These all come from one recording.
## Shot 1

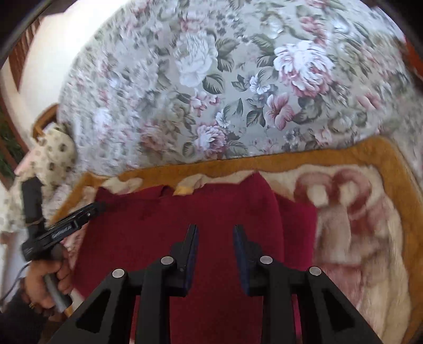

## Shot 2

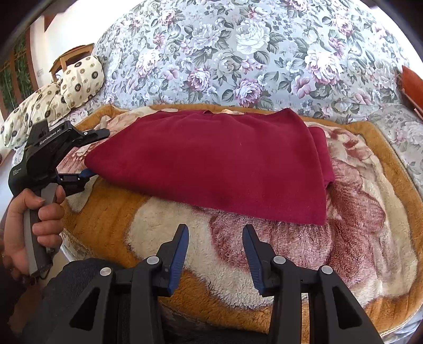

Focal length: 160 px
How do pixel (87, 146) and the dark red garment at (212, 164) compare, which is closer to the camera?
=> Going with the dark red garment at (212, 164).
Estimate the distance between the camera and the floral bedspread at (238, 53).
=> Around 347 millimetres.
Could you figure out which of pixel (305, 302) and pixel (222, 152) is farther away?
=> Farther: pixel (222, 152)
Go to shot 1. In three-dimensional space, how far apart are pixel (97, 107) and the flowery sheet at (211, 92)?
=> Around 421 millimetres, point to point.
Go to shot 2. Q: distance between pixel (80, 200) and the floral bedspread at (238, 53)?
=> Best guess: 526 millimetres.
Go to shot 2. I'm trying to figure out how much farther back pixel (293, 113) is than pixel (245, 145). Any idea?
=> That's about 44 millimetres.
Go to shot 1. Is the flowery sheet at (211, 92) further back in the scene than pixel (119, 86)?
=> no
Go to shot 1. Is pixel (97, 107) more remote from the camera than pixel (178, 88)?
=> yes
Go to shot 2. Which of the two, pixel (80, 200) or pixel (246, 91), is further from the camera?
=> Pixel (246, 91) sits farther back.
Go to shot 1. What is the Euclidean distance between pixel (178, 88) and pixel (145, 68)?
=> Around 124 millimetres, point to point.
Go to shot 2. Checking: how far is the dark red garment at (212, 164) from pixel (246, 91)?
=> approx 320 millimetres
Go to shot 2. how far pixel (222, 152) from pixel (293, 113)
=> Around 182 millimetres.
